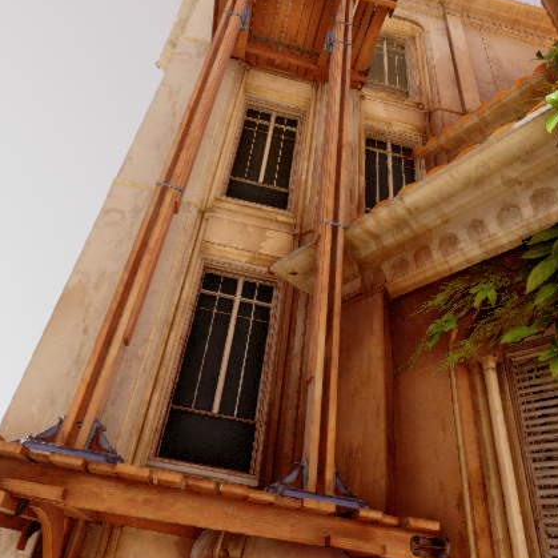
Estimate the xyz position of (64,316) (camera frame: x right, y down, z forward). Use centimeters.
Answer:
(-229, 40, 439)

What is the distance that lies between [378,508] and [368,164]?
626 cm

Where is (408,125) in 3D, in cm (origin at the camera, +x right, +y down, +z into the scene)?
(239, -283, 842)

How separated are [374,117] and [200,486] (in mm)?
7635

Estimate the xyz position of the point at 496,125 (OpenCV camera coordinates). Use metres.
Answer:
(3.48, -2.44, 7.36)

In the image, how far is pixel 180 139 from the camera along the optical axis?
4266 millimetres

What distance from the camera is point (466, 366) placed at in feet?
10.8

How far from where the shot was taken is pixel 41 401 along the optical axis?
384 cm

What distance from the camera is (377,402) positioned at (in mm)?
3391

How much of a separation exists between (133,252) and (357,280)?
2.17 meters

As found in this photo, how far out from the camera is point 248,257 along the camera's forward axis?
582 centimetres

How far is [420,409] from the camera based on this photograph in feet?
11.0

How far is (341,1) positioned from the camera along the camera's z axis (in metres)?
6.85

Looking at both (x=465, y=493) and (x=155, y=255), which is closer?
(x=465, y=493)

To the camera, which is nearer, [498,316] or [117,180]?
[498,316]

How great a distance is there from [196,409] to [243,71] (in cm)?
635

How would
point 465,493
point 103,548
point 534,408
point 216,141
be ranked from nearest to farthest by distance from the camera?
point 465,493 < point 534,408 < point 103,548 < point 216,141

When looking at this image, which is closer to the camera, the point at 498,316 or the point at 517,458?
the point at 517,458

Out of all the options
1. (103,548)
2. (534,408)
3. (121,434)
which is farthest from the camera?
(121,434)

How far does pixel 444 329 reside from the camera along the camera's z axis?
3.49 m

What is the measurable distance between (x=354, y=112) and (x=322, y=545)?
722 centimetres

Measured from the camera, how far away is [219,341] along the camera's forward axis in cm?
524

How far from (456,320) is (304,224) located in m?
3.16
